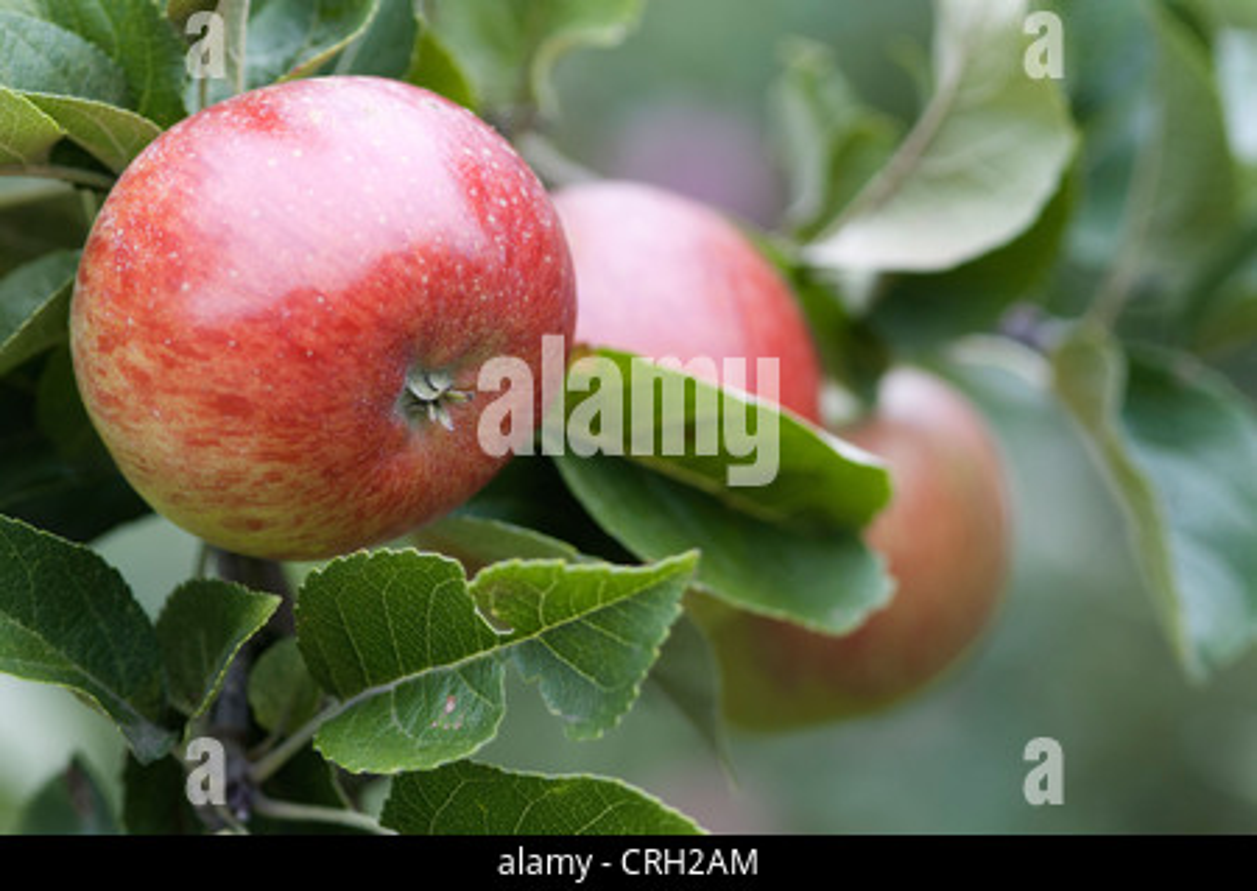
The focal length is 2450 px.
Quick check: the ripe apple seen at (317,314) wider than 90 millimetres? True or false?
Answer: False.
